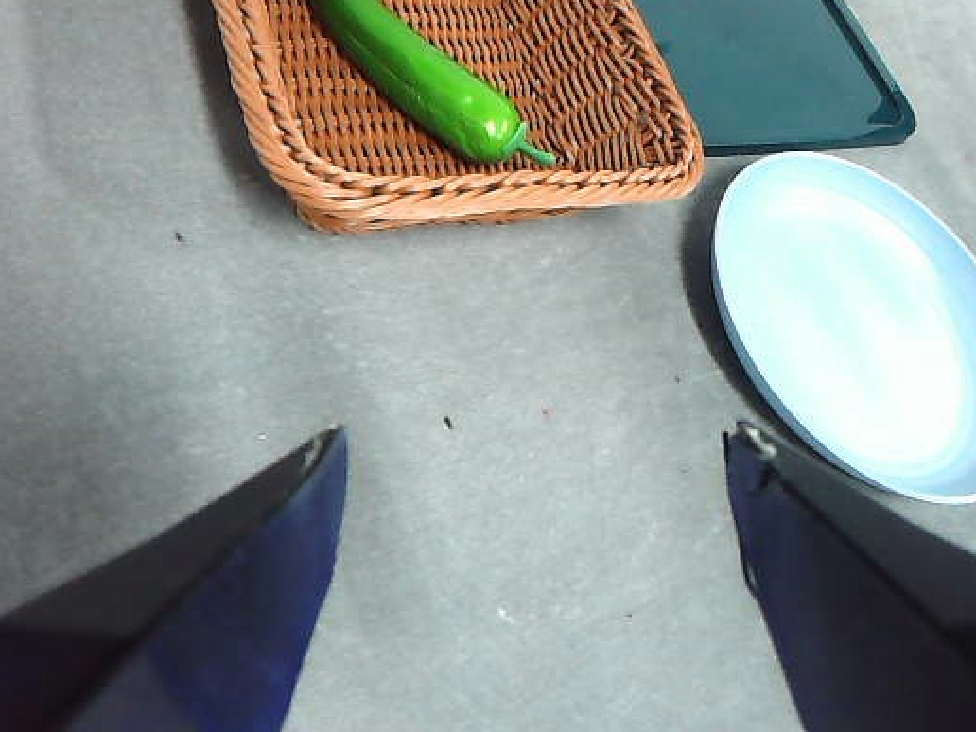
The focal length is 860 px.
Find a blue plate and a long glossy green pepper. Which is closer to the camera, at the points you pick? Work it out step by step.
Blue plate: at (876, 320), depth ≈ 47.3 cm
Long glossy green pepper: at (409, 63), depth ≈ 36.8 cm
Comparison: 36.8 < 47.3
Closer to the camera: long glossy green pepper
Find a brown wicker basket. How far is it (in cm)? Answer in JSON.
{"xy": [263, 52], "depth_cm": 30.6}
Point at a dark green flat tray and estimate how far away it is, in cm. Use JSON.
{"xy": [753, 50], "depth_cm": 55.5}
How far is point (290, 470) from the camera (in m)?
0.111
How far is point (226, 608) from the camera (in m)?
0.090
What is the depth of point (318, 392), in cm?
31.8
